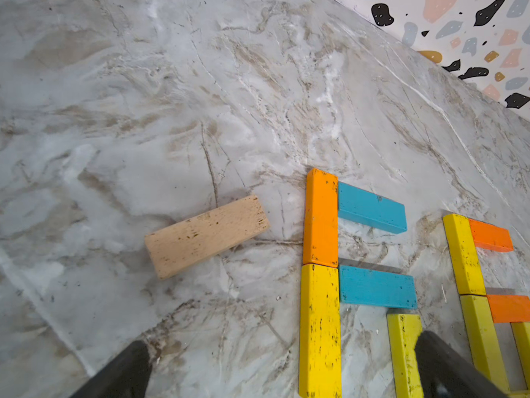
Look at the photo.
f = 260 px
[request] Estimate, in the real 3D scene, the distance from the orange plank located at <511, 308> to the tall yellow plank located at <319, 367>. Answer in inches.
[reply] About 11.0 in
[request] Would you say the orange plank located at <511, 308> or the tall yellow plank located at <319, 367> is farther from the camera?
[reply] The orange plank
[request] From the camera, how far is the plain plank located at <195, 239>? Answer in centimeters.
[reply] About 18.1 cm
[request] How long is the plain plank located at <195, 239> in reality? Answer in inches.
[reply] About 3.4 in
